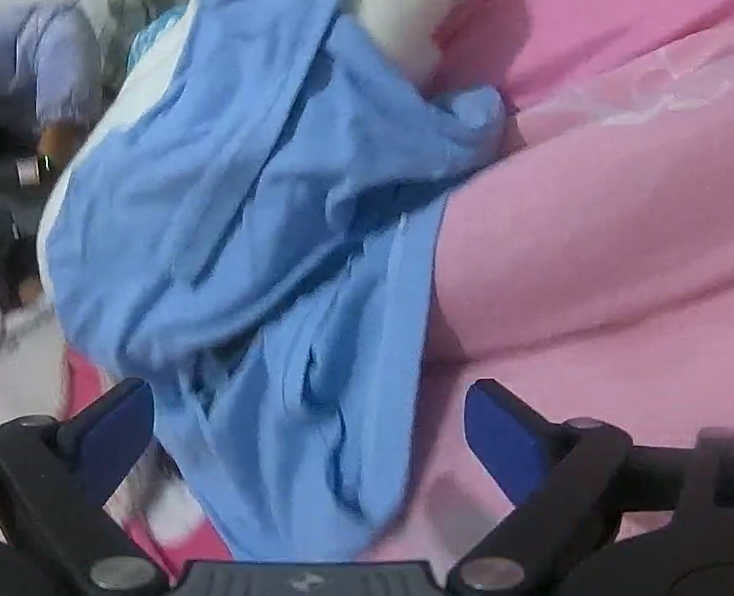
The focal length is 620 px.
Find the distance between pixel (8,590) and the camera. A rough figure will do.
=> about 0.05m
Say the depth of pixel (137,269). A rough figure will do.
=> about 0.31m
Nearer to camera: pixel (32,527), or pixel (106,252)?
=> pixel (32,527)
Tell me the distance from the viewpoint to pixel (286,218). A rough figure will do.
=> about 0.24m
